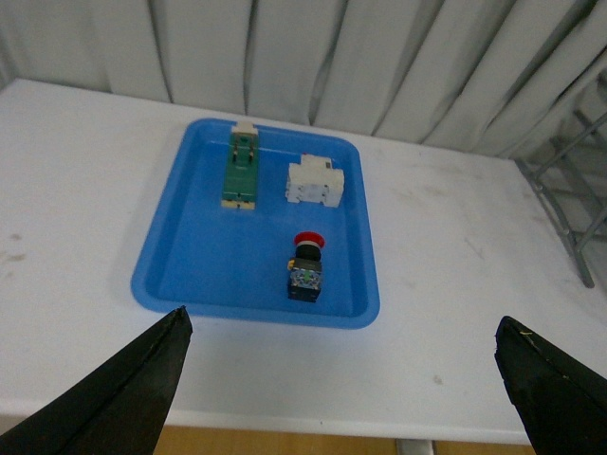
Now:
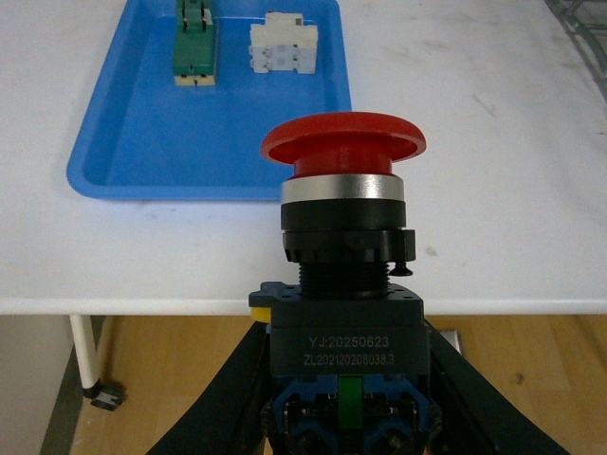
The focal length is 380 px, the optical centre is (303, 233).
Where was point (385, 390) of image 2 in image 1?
moved
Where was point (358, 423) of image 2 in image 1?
out of view
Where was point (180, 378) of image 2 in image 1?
out of view
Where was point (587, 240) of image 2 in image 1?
hidden
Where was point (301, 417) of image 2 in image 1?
moved
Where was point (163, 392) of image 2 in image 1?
out of view
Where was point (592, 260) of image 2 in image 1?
hidden
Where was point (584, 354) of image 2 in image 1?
out of view
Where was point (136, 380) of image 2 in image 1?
out of view
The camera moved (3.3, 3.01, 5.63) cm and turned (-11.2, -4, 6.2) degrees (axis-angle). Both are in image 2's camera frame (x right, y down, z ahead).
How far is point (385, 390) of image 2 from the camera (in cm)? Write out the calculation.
Match in image 1: it moved, so can't triangulate
Depth ~ 7.2 cm
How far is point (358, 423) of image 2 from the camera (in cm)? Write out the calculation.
Match in image 1: out of view, so can't triangulate
Depth ~ 7.1 cm
